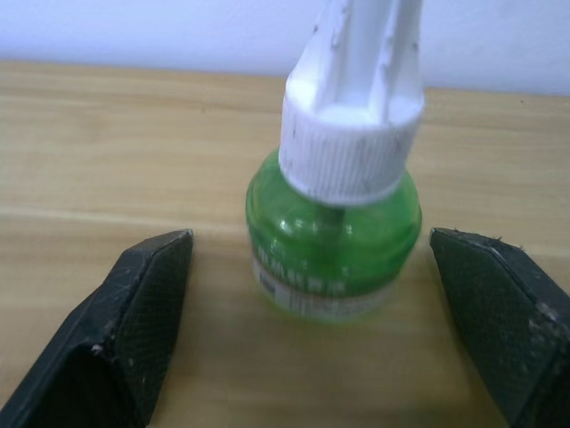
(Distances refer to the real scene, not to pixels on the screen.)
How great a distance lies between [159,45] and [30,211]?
11.0 centimetres

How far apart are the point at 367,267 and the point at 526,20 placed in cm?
16.1

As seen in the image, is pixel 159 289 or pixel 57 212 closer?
pixel 159 289

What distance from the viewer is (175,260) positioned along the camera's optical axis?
87mm

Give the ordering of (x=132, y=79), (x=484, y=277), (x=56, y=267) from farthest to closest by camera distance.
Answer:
(x=132, y=79)
(x=56, y=267)
(x=484, y=277)

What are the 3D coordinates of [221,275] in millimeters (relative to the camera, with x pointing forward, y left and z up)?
(100, 18, -18)

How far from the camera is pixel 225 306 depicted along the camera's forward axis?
3.69 inches

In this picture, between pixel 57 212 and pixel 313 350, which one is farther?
pixel 57 212

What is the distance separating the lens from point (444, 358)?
0.270 ft

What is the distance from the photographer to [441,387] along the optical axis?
0.079 metres

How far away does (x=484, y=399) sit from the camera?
0.077 meters

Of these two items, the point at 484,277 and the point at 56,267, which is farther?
the point at 56,267

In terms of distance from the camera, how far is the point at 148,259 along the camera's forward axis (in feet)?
0.241

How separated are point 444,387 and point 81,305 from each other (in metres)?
0.079

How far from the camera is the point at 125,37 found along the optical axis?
0.591ft

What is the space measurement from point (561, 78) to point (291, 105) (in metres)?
0.189

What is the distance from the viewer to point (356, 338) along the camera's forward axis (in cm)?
8.4

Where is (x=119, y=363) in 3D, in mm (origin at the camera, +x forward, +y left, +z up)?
(58, 27, -25)

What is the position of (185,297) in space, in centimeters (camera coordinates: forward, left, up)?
(9.4, 2.6, -2.2)

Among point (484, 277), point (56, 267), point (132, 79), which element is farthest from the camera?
point (132, 79)

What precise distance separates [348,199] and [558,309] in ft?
0.130

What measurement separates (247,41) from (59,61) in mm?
107

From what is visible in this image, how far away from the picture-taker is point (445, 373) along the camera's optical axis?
0.265 ft
